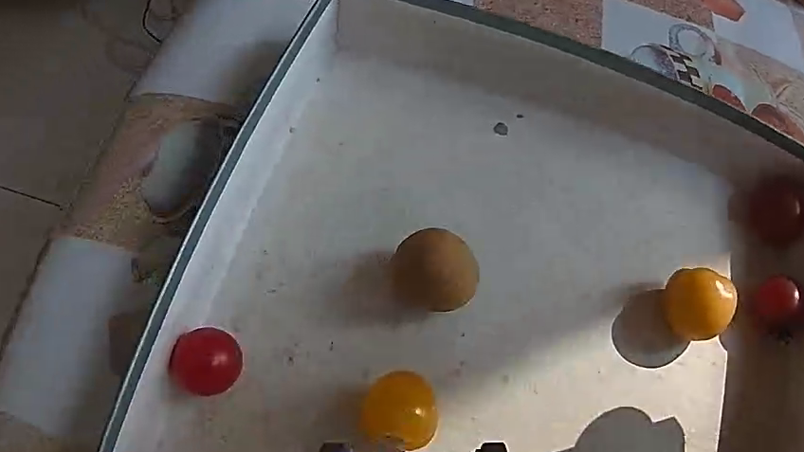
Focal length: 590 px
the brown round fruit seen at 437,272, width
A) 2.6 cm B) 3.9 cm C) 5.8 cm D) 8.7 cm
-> A)
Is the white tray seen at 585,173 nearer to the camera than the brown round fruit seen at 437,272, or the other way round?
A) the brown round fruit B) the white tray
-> A)
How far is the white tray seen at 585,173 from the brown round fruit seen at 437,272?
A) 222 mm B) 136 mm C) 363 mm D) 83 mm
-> D)
